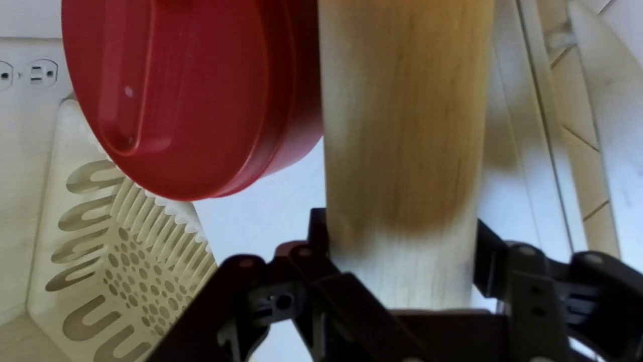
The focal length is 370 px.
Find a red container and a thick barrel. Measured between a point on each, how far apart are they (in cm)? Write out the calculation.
Red container: pixel (191, 100), depth ≈ 15.1 cm
Thick barrel: pixel (401, 125), depth ≈ 10.9 cm
Gap in the image plane ≈ 7.9 cm
Depth gap = 15.1 - 10.9 = 4.2 cm
Distance = √(gap in the image plane² + depth gap²) = √(7.9² + 4.2²) = 8.9 cm
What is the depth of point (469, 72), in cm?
10.6
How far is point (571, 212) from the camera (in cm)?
15.2
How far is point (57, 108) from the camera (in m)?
0.414
